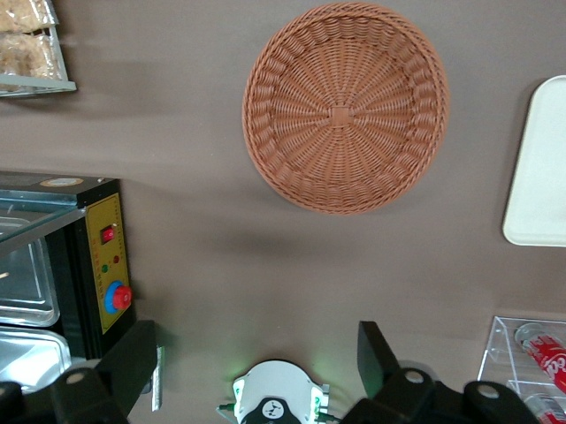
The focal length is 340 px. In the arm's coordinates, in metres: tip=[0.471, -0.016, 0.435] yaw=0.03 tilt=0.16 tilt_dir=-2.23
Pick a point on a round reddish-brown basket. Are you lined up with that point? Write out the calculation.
Round reddish-brown basket: pixel (347, 97)
Where the gripper would land: (302, 176)
Offset right in the picture ≈ 0.067 m
Offset up in the picture ≈ 0.120 m
Picture right, in the arm's axes = (cos(yaw), sin(yaw)) = (cos(0.03), sin(0.03)) = (1.000, 0.030)
Picture up, in the arm's axes = (-sin(yaw), cos(yaw)) = (-0.030, 1.000)
Move = offset right * picture right + offset up * picture up = 0.067 * (1.000, 0.030) + 0.120 * (-0.030, 1.000) = (0.063, 0.122) m
Goal = tip + move = (0.471, -0.016) + (0.063, 0.122) = (0.534, 0.106) m
Distance to move = sqrt(0.063^2 + 0.122^2) = 0.137 m
Lined up (within 0.02 m)? 0.137 >= 0.02, so no
